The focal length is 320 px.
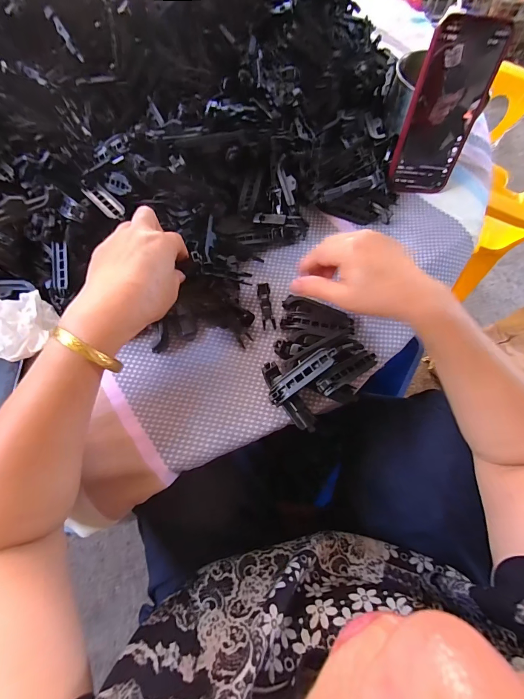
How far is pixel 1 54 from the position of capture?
0.335 meters

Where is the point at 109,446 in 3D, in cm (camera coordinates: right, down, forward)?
(-14.4, 9.1, 30.2)

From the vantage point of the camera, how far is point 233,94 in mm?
374

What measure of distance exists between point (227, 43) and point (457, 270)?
1.265 feet

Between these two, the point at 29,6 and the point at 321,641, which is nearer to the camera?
the point at 321,641

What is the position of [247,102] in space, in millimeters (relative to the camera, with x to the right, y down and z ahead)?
(-17, -289, 378)

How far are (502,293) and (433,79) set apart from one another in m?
1.229

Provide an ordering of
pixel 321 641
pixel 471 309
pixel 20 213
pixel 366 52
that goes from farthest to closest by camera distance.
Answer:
pixel 471 309 > pixel 366 52 > pixel 20 213 > pixel 321 641

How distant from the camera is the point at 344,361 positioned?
310 millimetres

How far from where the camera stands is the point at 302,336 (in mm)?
328

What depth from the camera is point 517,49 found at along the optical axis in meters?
1.414

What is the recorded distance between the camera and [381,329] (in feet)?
1.153

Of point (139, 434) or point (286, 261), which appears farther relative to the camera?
point (286, 261)

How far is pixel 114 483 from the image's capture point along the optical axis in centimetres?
30.3

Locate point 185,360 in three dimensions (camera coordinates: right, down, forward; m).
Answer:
(-0.078, 0.011, 0.328)

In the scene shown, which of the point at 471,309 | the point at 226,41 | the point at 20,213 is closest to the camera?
the point at 20,213

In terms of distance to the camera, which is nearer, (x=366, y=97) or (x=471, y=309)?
(x=366, y=97)

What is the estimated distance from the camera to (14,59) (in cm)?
34.0

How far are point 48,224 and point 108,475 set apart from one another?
0.810ft

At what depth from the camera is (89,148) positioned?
0.360 metres

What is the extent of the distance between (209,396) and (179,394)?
1.18 inches

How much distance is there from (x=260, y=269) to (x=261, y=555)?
1.008 ft

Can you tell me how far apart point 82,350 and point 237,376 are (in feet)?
0.475
